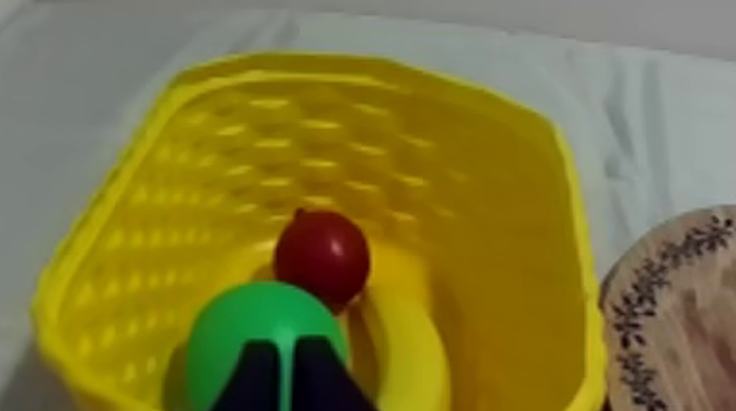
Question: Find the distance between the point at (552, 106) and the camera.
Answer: Around 23.3 inches.

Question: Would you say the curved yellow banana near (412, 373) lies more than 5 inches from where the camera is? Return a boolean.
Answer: True

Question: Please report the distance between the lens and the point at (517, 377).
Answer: Around 11.9 inches.

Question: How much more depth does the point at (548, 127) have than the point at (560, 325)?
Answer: Around 2.7 inches.

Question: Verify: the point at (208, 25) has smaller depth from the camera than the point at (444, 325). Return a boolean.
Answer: False

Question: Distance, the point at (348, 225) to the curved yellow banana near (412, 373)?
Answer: Around 3.3 inches.

